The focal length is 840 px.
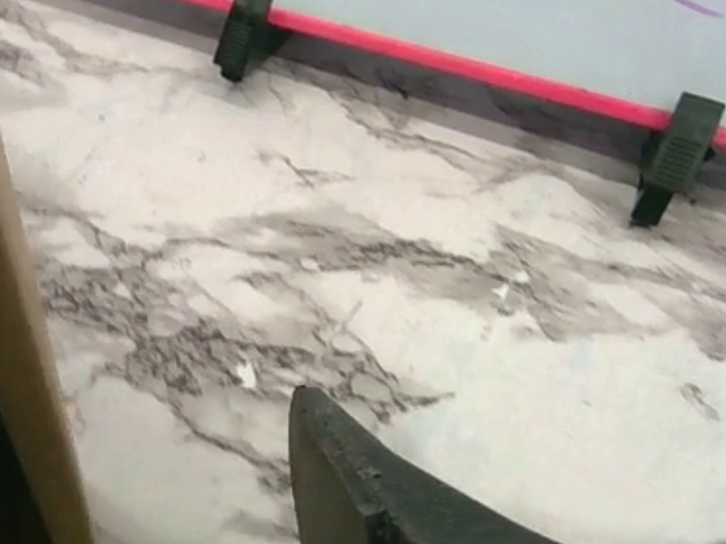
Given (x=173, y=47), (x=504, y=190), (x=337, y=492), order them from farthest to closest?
1. (x=173, y=47)
2. (x=504, y=190)
3. (x=337, y=492)

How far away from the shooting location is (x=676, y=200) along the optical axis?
314 millimetres

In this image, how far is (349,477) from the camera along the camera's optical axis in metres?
0.101

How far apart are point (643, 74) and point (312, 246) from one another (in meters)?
0.120

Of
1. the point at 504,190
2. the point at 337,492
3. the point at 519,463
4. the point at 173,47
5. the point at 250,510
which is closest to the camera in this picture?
the point at 337,492

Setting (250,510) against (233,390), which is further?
(233,390)

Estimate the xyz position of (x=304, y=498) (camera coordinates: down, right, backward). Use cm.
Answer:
(3.7, -1.0, -13.8)

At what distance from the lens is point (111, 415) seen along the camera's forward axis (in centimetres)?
22.5

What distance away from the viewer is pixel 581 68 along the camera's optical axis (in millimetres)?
298

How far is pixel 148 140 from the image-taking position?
29.9 cm

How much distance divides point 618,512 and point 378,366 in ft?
0.236

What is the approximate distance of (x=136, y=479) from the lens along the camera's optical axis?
0.214m

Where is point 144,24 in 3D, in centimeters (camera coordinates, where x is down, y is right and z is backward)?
(-10.4, -9.1, -34.4)

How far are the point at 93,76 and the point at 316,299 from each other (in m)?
0.136

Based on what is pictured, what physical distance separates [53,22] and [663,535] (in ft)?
0.944

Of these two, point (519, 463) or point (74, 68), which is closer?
point (519, 463)

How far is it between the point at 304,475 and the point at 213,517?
8.4cm

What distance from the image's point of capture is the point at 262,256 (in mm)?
271

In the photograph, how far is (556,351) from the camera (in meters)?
0.263

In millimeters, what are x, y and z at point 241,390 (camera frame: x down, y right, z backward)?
(34, -35, -237)

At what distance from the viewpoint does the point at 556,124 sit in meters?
0.332

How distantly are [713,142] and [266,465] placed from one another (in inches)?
6.94
